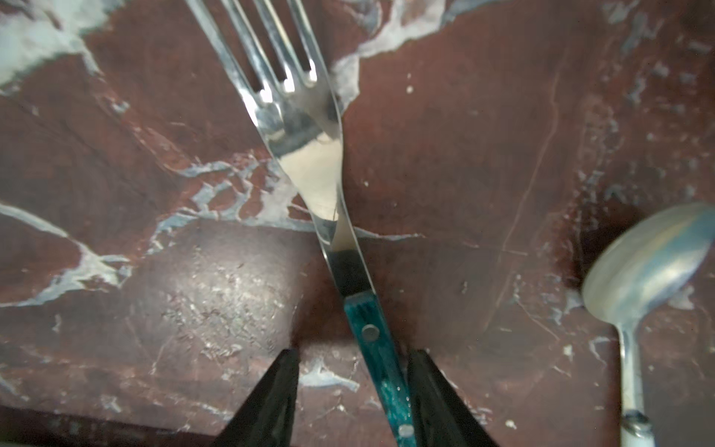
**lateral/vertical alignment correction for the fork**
Left 1.8 centimetres and up 8.2 centimetres

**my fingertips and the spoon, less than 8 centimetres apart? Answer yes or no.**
No

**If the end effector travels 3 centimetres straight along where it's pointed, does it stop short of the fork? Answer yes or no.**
No

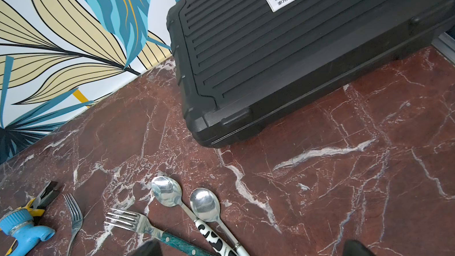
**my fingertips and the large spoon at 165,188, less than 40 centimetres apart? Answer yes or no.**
Yes

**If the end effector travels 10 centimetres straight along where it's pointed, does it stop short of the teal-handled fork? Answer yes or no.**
Yes

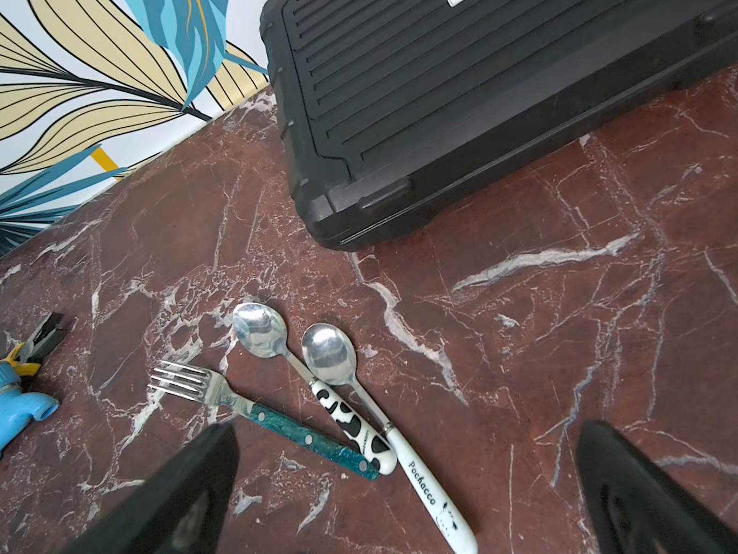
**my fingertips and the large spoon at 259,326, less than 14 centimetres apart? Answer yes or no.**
No

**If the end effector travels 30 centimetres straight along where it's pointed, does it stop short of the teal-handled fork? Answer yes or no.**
No

